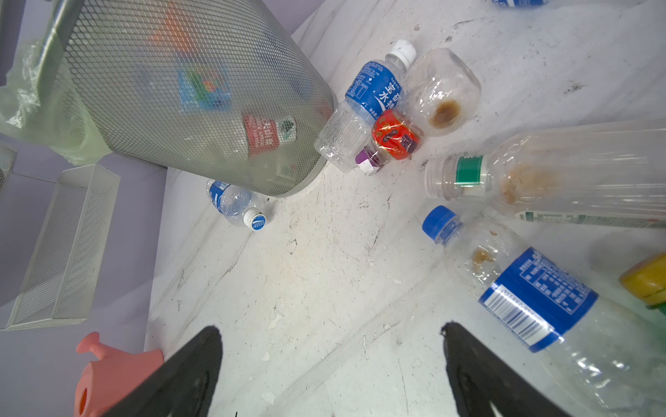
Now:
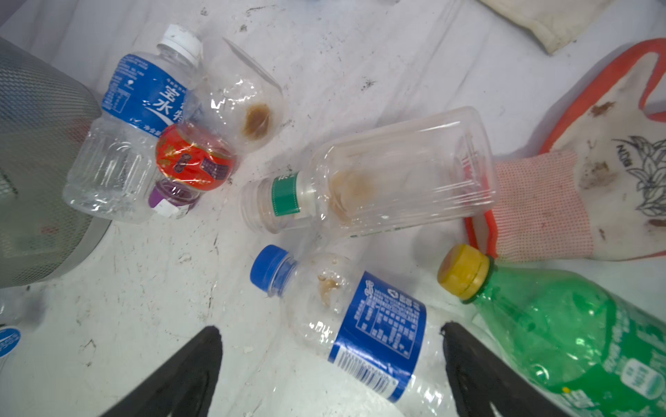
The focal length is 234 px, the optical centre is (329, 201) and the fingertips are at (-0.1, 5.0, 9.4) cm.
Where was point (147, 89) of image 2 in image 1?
[378, 84]
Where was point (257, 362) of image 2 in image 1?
[402, 293]
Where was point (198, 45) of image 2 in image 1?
[414, 53]
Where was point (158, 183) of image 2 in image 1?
[365, 148]
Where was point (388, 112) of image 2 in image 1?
[594, 115]
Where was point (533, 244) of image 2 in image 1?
out of view
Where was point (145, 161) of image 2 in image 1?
[362, 132]
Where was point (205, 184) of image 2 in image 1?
[399, 153]
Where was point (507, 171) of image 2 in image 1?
out of view
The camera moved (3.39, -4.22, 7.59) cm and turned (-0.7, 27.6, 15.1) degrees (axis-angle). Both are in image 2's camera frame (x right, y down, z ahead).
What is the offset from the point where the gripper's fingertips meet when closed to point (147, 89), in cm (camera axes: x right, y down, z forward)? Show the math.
Match in image 1: (378, 84)
Lens distortion: small
With the camera's turn undone = (378, 84) rotated by (0.7, -27.6, -15.1) degrees = (229, 81)
Disparity in x = 229 - 147 = 82 px
Pixels from centre = 229 - 329 = -100 px
Depth = (focal length · move right - pixels from centre · move ahead) / disparity = (234 · 3.39 - (-100) · 7.59) / 82 = (793.26 - (-759)) / 82 = 1552.26 / 82 = 18.9 cm
Right of the camera ≈ -14.7 cm
Down from the camera ≈ -8.5 cm
Offset = (right, down, depth) - fingertips = (-14.7, -8.5, 18.9) - (-0.1, 5.0, 9.4) = (-14.6, -13.5, 9.5) cm
Would closing now pinch that exact spot? no
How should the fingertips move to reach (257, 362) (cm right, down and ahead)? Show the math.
Match in image 1: (402, 293)
Lens distortion: small
With the camera's turn undone = (402, 293) rotated by (0.7, -27.6, -15.1) degrees = (308, 279)
Disparity in y = 279 - 362 = -83 px
Pixels from centre = 279 - 201 = 78 px
Depth = (focal length · move down - pixels from centre · move ahead) / disparity = (234 · (-4.22) - 78 · 7.59) / (-83) = (-987.48 - 592.02) / (-83) = -1579.5 / (-83) = 19.0 cm
Right of the camera ≈ -5.9 cm
Down from the camera ≈ 12.2 cm
Offset = (right, down, depth) - fingertips = (-5.9, 12.2, 19.0) - (-0.1, 5.0, 9.4) = (-5.8, 7.2, 9.6) cm
Would closing now pinch that exact spot? no
